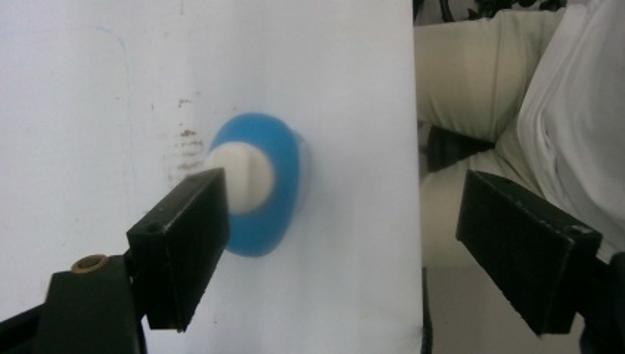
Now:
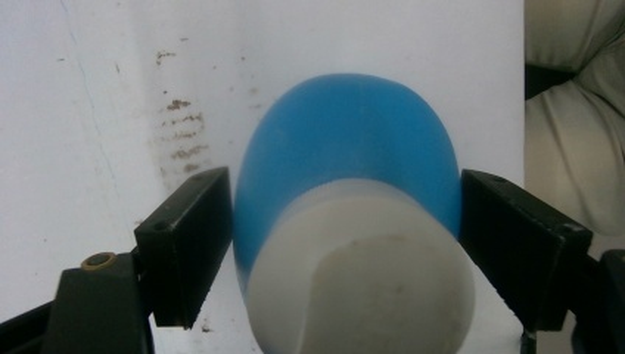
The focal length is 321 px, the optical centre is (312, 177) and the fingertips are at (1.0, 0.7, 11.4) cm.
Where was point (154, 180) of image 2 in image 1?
[162, 183]
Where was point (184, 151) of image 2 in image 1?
[187, 164]
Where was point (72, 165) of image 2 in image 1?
[108, 167]
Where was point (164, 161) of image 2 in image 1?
[172, 170]
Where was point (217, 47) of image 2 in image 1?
[219, 100]
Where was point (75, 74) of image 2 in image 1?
[124, 108]
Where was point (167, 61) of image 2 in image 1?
[185, 105]
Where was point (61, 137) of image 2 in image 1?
[105, 148]
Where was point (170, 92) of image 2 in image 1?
[183, 124]
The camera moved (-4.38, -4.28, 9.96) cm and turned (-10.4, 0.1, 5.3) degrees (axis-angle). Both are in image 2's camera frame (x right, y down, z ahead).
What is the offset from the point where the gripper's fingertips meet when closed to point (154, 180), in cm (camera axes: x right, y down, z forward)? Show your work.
Same point in image 1: (162, 183)
Lens distortion: small
Without the rotation = (162, 183) rotated by (10.4, -0.1, -5.3) degrees = (158, 138)
Shift in y = 138 - 180 = -42 px
Pixels from centre = 138 - 177 = -39 px
Depth = (focal length · move down - pixels from centre · move ahead) / shift = (321 · (-4.28) - (-39) · 9.96) / (-42) = (-1373.88 - (-388.44)) / (-42) = -985.44 / (-42) = 23.5 cm
Right of the camera ≈ -11.8 cm
Down from the camera ≈ 0.2 cm
From the fingertips = (right, down, depth) - fingertips = (-11.8, 0.2, 23.5) - (1.0, 0.7, 11.4) = (-12.8, -0.5, 12.1) cm
If I closed now, would that point be between the fingertips? no
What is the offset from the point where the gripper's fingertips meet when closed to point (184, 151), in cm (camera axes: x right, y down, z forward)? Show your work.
Same point in image 1: (187, 164)
Lens distortion: small
Without the rotation = (187, 164) rotated by (10.4, -0.1, -5.3) degrees = (180, 117)
Shift in y = 117 - 151 = -34 px
Pixels from centre = 117 - 177 = -60 px
Depth = (focal length · move down - pixels from centre · move ahead) / shift = (321 · (-4.28) - (-60) · 9.96) / (-34) = (-1373.88 - (-597.6)) / (-34) = -776.28 / (-34) = 22.8 cm
Right of the camera = (x - centre x) · depth / focal length = (184 - 312) · 22.8 / 321 = -9.1 cm
Down from the camera = (y - centre y) · depth / focal length = (151 - 177) · 22.8 / 321 = -1.8 cm
From the fingertips = (right, down, depth) - fingertips = (-9.1, -1.8, 22.8) - (1.0, 0.7, 11.4) = (-10.1, -2.5, 11.4) cm
If I closed now, would that point be between the fingertips? no
